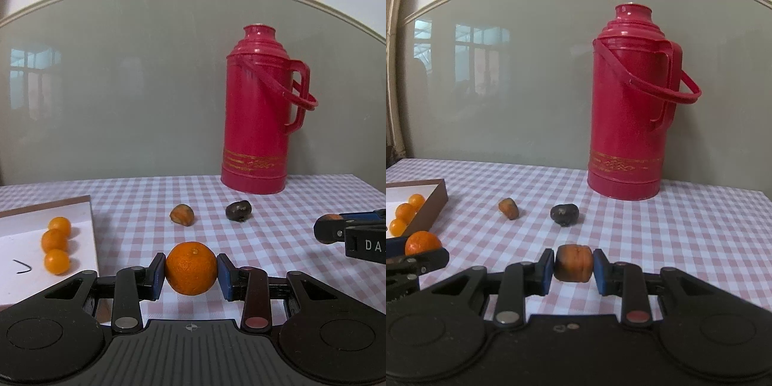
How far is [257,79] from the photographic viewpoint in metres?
0.36

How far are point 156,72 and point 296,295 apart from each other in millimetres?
531

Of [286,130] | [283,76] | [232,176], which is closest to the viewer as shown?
[283,76]

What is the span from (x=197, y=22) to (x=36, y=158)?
0.56 m

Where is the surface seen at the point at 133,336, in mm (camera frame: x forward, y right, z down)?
(52, -17, 41)

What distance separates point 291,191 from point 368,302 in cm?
31.6

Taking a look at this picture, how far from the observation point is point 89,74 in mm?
452

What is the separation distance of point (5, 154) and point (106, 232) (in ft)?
1.69

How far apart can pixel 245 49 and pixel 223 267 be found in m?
0.41

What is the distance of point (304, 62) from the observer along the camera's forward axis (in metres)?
0.33

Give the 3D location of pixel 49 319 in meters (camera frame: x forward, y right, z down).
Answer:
(0.051, -0.046, 0.040)

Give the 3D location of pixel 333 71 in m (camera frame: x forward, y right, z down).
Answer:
(0.485, 0.413, -0.365)

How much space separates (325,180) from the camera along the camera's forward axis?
548 mm

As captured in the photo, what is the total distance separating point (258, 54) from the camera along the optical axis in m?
0.35

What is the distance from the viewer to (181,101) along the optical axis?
1.657ft

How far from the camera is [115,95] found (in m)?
0.48

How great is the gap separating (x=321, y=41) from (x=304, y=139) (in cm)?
31.4

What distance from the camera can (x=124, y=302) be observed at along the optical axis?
0.231 feet

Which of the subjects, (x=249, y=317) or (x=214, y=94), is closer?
(x=249, y=317)

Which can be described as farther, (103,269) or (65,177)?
(65,177)

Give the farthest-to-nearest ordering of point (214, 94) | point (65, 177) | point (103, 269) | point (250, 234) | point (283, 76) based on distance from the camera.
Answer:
point (65, 177) → point (214, 94) → point (283, 76) → point (250, 234) → point (103, 269)

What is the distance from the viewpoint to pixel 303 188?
48.2 centimetres

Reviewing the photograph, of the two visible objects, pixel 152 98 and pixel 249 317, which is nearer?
pixel 249 317
